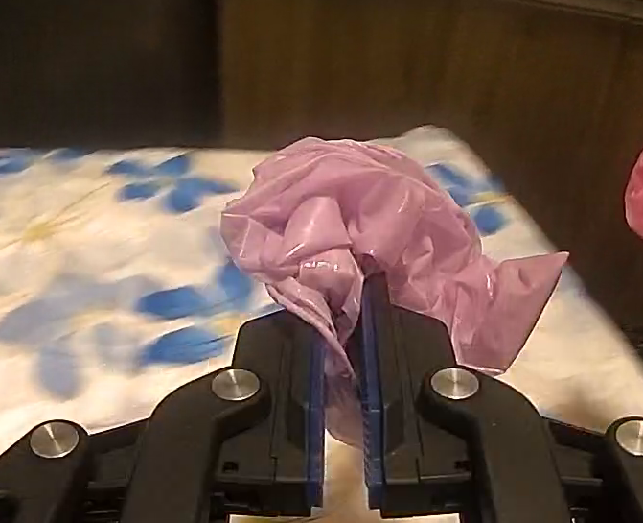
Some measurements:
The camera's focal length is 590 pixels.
spatial distance the crumpled pale purple plastic bag near x=375, y=238 to pixel x=224, y=357: 20 centimeters
the crumpled pale purple plastic bag near x=375, y=238 distance to camera: 11 centimeters
depth at pixel x=237, y=234: 11 centimeters
deeper of pixel x=520, y=293 and pixel x=453, y=521: pixel x=453, y=521
